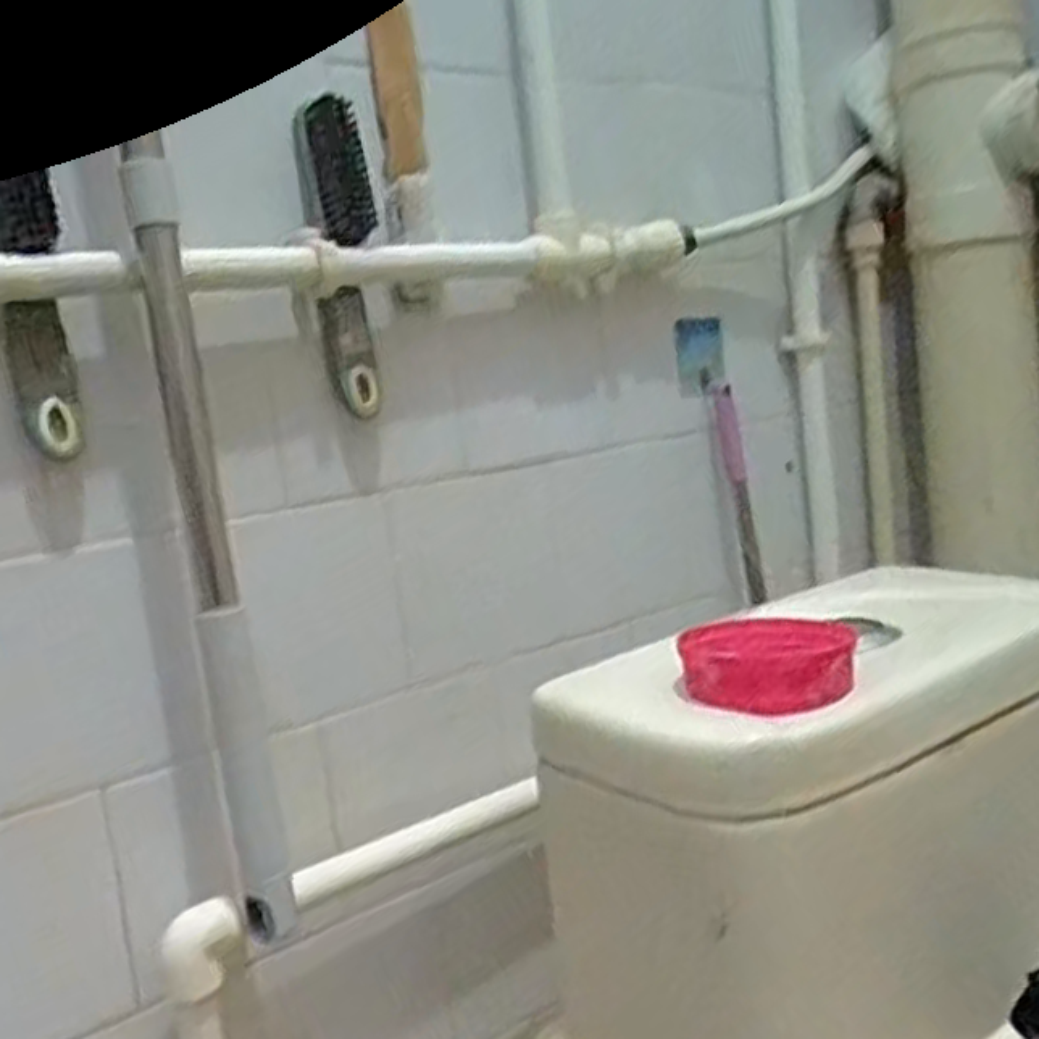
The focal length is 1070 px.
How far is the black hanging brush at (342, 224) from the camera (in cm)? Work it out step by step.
Opposite edges: (323, 94), (368, 419)
Real span parallel to the image plane ~ 22.2 cm
Apparent span = sqrt((368 - 323)**2 + (419 - 94)**2) = 328 px
Distance = focal length * real span / apparent span = 1070 * 22.2 / 328 = 72.4 cm
